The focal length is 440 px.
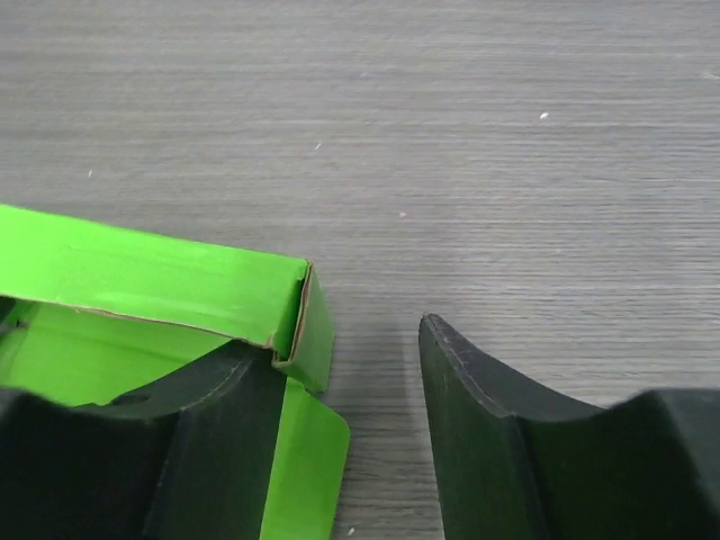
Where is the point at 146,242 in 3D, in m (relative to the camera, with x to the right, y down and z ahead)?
(-0.052, -0.007, 0.106)

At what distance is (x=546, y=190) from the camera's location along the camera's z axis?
20.2 cm

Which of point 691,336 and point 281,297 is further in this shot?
point 691,336

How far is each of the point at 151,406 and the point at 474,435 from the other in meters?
0.054

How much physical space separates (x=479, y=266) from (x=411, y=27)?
140 mm

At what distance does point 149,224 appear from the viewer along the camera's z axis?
194 mm

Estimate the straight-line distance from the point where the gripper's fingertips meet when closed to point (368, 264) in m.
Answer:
0.045

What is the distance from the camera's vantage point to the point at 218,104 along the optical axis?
0.713 ft

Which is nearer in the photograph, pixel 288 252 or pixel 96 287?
pixel 96 287

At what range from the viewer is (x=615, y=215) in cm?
19.8

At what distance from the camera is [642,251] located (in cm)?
19.2

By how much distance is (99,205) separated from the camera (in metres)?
0.197

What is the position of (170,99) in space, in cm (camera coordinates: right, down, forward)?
(-9.5, -8.5, 21.8)

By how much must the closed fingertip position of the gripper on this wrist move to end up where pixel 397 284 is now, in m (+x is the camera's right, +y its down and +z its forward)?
(0.018, -0.012, 0.037)

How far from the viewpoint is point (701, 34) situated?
0.778ft

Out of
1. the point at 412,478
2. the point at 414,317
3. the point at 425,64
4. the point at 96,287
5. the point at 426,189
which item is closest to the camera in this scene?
the point at 96,287

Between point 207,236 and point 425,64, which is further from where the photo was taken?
point 425,64

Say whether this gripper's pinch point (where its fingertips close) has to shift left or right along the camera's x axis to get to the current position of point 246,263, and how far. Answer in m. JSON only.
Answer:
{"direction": "left", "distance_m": 0.024}

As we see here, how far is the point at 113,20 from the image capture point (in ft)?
0.772

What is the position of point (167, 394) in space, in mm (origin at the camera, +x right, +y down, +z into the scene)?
(-34, 22, 77)

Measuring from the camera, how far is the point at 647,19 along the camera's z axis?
241 mm

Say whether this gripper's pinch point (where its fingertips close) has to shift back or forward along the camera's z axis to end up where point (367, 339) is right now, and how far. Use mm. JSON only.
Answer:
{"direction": "forward", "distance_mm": 29}

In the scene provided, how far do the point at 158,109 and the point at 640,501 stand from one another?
0.239 meters

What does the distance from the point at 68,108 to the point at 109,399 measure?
5.83 inches

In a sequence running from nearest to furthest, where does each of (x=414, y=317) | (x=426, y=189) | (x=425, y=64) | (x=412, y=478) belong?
(x=412, y=478) → (x=414, y=317) → (x=426, y=189) → (x=425, y=64)

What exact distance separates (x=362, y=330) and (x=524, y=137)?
0.123 m
